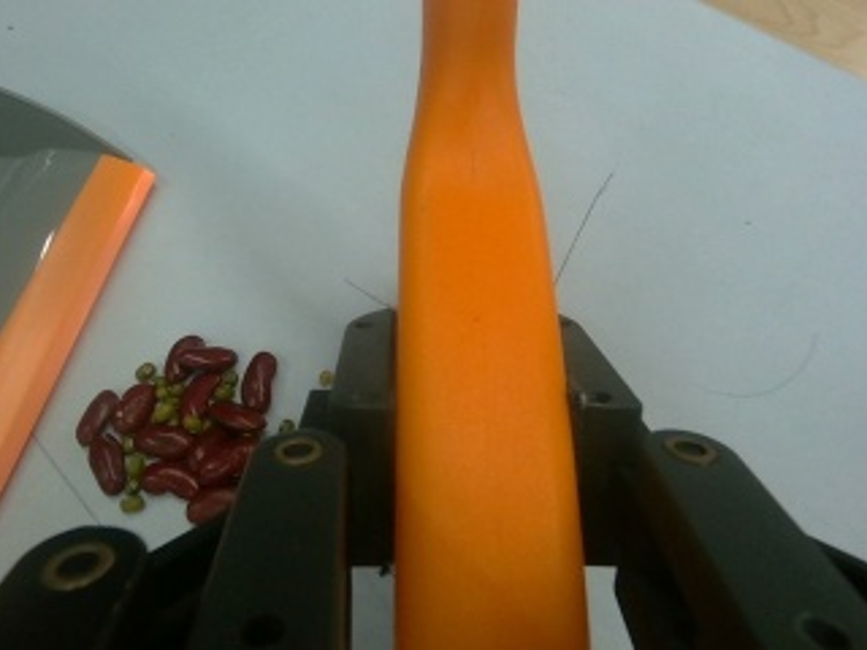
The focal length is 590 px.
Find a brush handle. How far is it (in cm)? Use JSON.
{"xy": [483, 337], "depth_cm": 8.3}
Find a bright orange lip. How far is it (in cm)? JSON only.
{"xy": [23, 377], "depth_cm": 15.6}
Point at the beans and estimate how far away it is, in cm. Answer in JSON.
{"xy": [177, 434], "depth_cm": 14.6}
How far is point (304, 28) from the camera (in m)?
0.237
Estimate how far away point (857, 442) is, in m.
0.155
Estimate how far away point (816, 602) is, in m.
0.049
